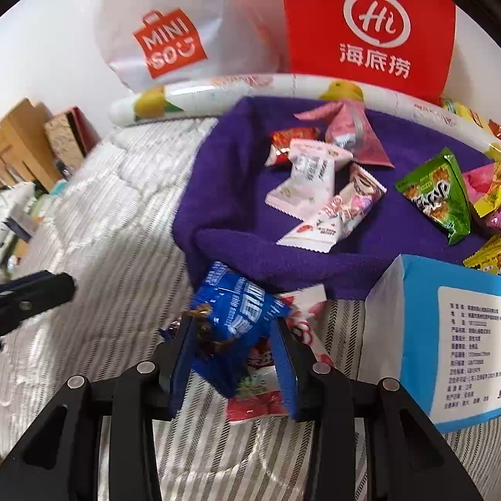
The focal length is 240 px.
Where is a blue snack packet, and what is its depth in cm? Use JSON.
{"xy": [240, 317], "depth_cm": 12.0}
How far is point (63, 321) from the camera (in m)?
0.165
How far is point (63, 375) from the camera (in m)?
0.140
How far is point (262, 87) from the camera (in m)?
0.216
